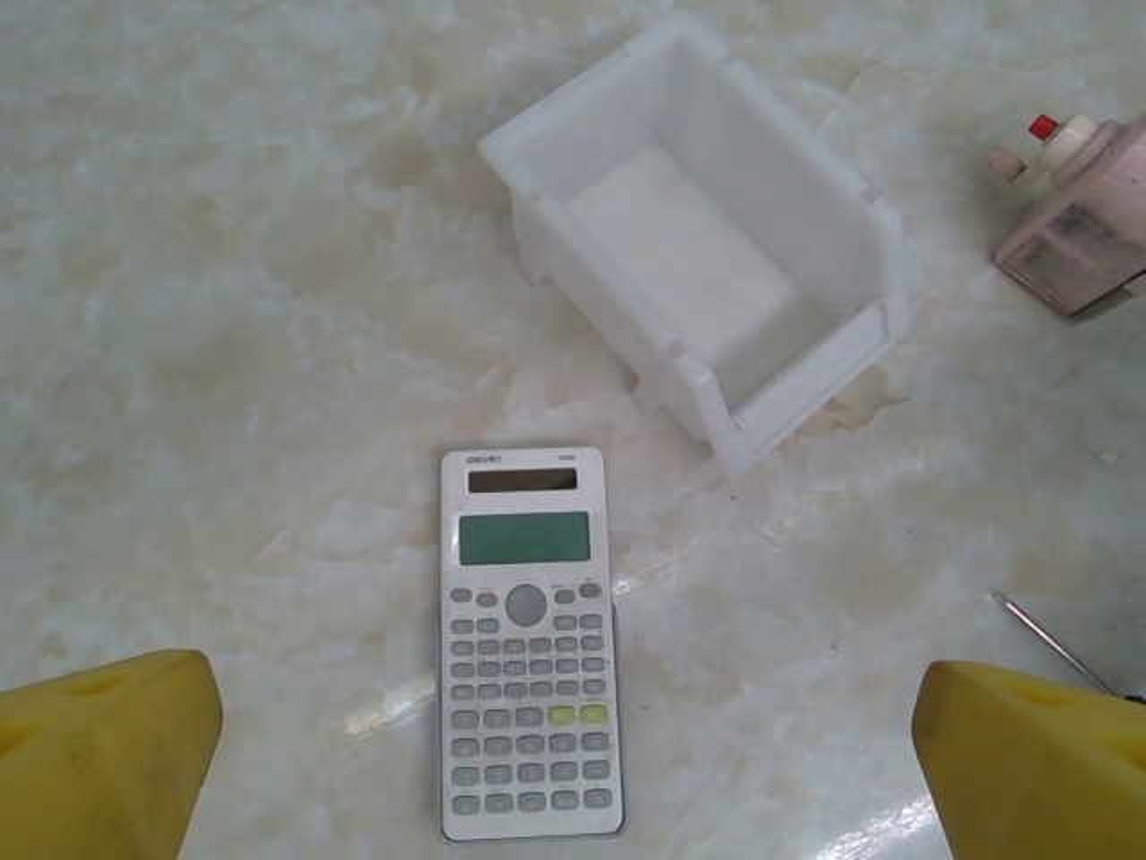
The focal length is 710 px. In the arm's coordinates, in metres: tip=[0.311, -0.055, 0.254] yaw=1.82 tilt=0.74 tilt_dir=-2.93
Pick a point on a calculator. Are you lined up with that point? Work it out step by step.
Calculator: at (527, 653)
Going straight down, the gripper lands at: (543, 656)
Offset right in the image ~ -0.007 m
Offset up in the image ~ 0.002 m
Image right, in the arm's axes = (cos(yaw), sin(yaw)) = (cos(1.82), sin(1.82)) = (-0.247, 0.969)
Image up, in the arm's axes = (-sin(yaw), cos(yaw)) = (-0.969, -0.247)
Move = offset right * image right + offset up * image up = -0.007 * (-0.247, 0.969) + 0.002 * (-0.969, -0.247) = (0.000, -0.007) m
Goal = tip + move = (0.311, -0.055) + (0.000, -0.007) = (0.311, -0.062) m
Distance to move = sqrt(0.000**2 + (-0.007)**2) = 0.007 m
Lined up (within 0.02 m)? 0.007 < 0.02, so yes
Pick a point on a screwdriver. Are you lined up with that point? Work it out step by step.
Screwdriver: at (1005, 601)
Going straight down, the gripper lands at: (543, 656)
Offset right in the image ~ 0.223 m
Offset up in the image ~ 0.027 m
Image right, in the arm's axes = (cos(yaw), sin(yaw)) = (cos(1.82), sin(1.82)) = (-0.247, 0.969)
Image up, in the arm's axes = (-sin(yaw), cos(yaw)) = (-0.969, -0.247)
Move = offset right * image right + offset up * image up = 0.223 * (-0.247, 0.969) + 0.027 * (-0.969, -0.247) = (-0.081, 0.209) m
Goal = tip + move = (0.311, -0.055) + (-0.081, 0.209) = (0.230, 0.154) m
Distance to move = sqrt((-0.081)**2 + 0.209**2) = 0.224 m
Lined up (within 0.02 m)? 0.224 >= 0.02, so no
